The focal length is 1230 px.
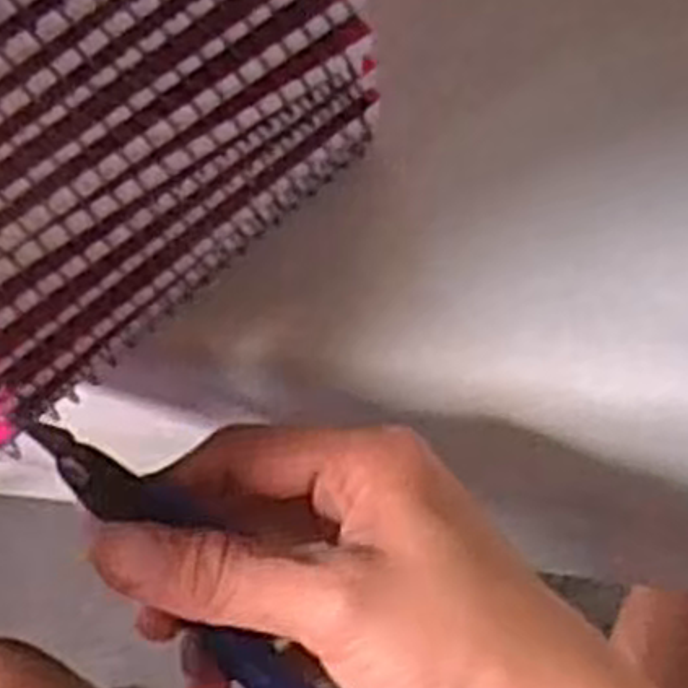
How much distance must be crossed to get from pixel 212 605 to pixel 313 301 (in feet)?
0.291

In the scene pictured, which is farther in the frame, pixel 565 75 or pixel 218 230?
pixel 565 75

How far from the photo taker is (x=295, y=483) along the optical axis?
297 mm

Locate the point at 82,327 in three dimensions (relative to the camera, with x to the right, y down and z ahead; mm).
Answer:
(-61, -4, 295)

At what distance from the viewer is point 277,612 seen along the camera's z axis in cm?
26.9

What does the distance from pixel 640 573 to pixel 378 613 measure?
0.279 meters

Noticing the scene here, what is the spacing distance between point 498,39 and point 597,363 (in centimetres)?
10.4

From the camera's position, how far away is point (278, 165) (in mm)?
309

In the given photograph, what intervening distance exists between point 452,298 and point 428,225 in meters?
0.023

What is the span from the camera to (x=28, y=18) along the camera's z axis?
0.221 meters

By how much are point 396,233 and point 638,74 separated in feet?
0.285

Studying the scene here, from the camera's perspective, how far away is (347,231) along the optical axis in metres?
0.332

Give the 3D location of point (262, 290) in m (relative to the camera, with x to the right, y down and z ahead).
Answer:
(-0.021, -0.014, 0.324)

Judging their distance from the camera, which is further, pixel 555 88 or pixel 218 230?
pixel 555 88

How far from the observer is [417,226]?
0.333 meters

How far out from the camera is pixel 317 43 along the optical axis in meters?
0.285

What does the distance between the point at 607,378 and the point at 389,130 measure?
93 mm

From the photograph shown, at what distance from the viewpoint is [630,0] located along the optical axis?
0.358 m

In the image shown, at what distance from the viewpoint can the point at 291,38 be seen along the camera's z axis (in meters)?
0.277

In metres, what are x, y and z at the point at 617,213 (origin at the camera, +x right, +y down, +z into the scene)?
(0.075, -0.036, 0.334)
